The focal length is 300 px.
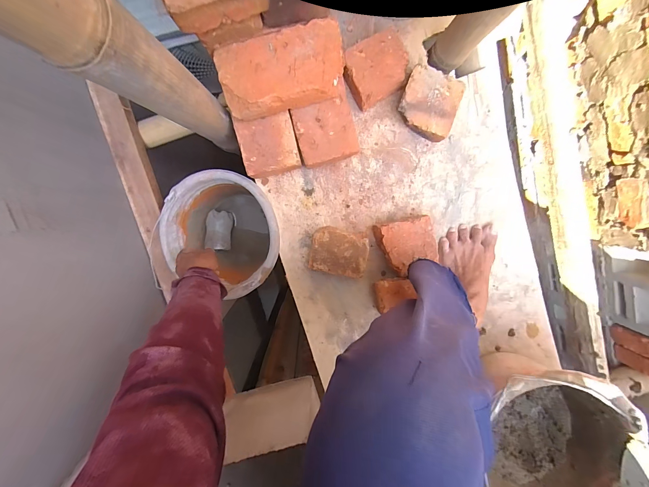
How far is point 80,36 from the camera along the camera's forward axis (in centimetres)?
19.5

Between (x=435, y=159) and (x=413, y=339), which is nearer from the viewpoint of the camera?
(x=413, y=339)

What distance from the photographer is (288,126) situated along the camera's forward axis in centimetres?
50.1

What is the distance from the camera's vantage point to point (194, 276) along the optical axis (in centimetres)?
46.8

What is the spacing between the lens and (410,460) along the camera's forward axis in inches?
5.84

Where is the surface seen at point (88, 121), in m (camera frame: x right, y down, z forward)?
(-0.437, -0.226, 0.548)

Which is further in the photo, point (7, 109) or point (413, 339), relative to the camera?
point (7, 109)

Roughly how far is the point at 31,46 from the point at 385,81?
442 mm

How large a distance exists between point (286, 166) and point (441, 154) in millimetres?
288

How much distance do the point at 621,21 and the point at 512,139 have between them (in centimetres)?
36.0

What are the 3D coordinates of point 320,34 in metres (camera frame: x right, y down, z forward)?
(-0.006, -0.305, 0.433)

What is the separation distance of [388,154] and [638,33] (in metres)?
0.455

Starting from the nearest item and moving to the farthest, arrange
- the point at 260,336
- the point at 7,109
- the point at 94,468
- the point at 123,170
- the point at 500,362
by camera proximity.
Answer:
the point at 94,468 → the point at 7,109 → the point at 500,362 → the point at 123,170 → the point at 260,336

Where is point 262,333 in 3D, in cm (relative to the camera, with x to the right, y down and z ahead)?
(-36.4, 53.0, 173.7)

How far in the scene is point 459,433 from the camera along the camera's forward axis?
156 mm

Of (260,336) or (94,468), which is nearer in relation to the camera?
(94,468)

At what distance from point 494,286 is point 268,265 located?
17.39 inches

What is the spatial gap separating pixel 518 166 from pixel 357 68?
650 mm

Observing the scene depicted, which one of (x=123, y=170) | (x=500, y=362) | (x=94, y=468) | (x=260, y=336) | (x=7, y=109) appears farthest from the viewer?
(x=260, y=336)

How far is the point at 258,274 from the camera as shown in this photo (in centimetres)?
58.4

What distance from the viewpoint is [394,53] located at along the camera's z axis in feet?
1.582

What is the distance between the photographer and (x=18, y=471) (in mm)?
292

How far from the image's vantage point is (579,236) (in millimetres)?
604
